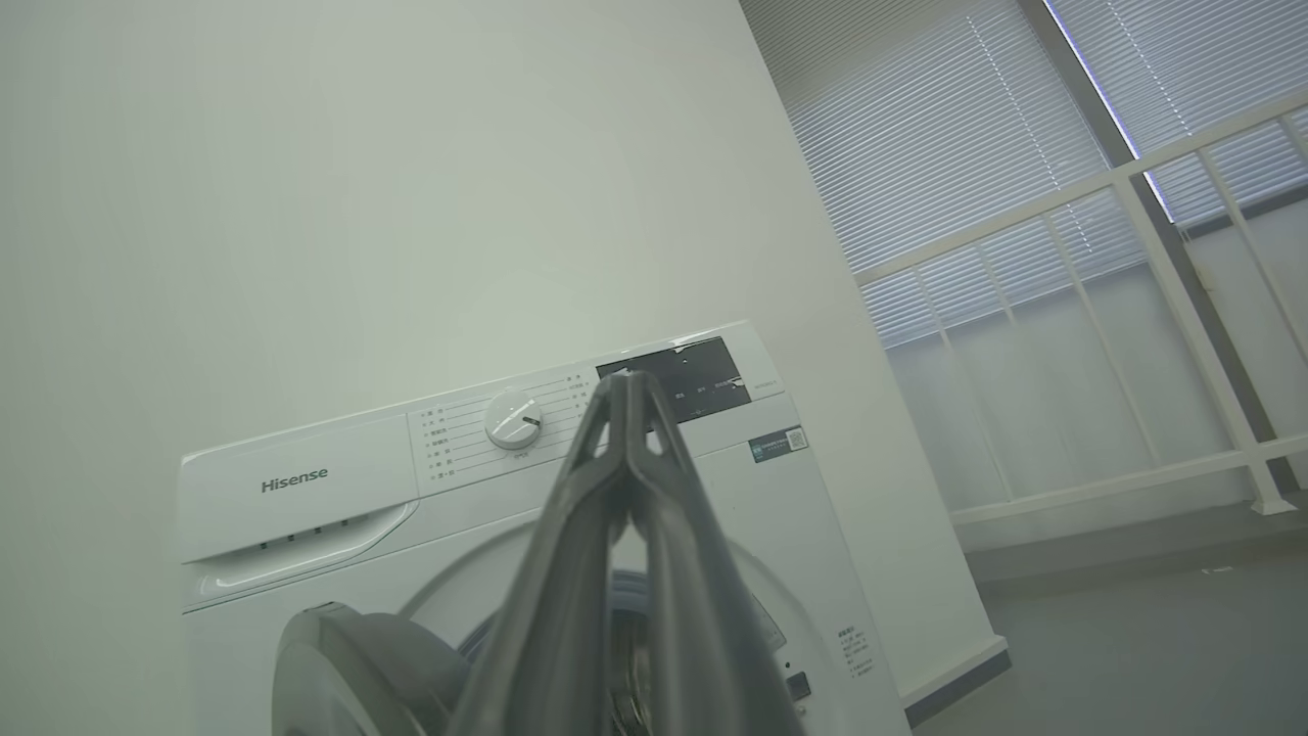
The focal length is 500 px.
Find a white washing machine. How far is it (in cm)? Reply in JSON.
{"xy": [365, 509], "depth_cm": 44.4}
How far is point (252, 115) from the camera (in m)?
1.028
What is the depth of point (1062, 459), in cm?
162.8
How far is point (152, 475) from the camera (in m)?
0.850
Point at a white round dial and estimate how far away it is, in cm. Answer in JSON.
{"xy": [515, 410], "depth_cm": 49.0}
